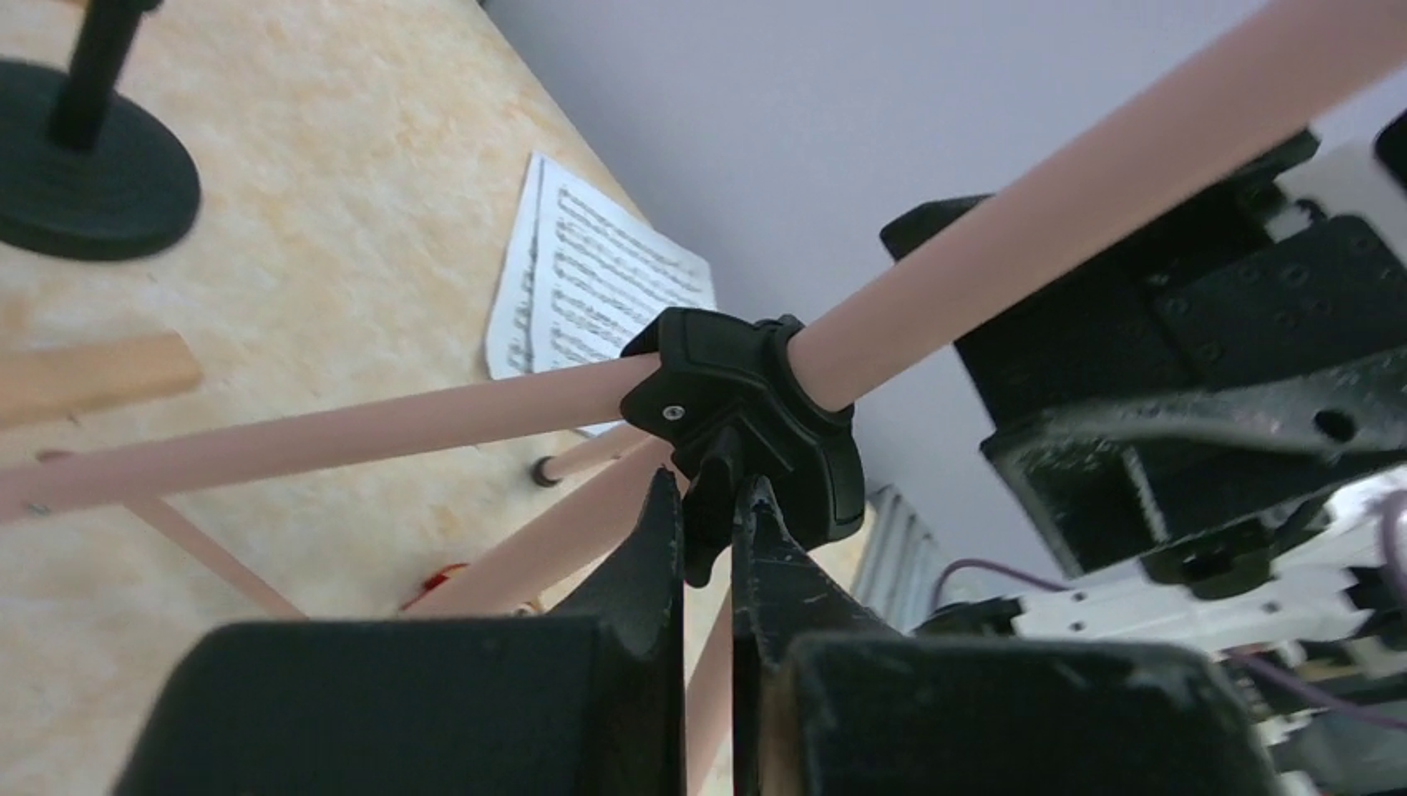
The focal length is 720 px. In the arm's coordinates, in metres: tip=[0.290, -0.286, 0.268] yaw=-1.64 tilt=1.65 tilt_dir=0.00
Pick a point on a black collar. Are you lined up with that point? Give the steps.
Black collar: pixel (739, 407)
Where the gripper would land, going straight down: (715, 491)
Offset right in the image ≈ -0.007 m (as if seen from straight overhead; perspective puts the point's pixel right of the landing spot)
Offset up in the image ≈ 0.009 m
Image right, in the arm's axes = (cos(yaw), sin(yaw)) = (cos(-1.64), sin(-1.64)) = (-0.069, -0.998)
Image up, in the arm's axes = (-sin(yaw), cos(yaw)) = (0.998, -0.069)
Move = offset right × image right + offset up × image up = -0.007 × (-0.069, -0.998) + 0.009 × (0.998, -0.069) = (0.009, 0.006) m
Target = tip + move = (0.290, -0.286) + (0.009, 0.006) = (0.299, -0.280) m
Length of the move = √(0.009² + 0.006²) = 0.011 m
Lined up (within 0.02 m)? 0.011 < 0.02, so yes
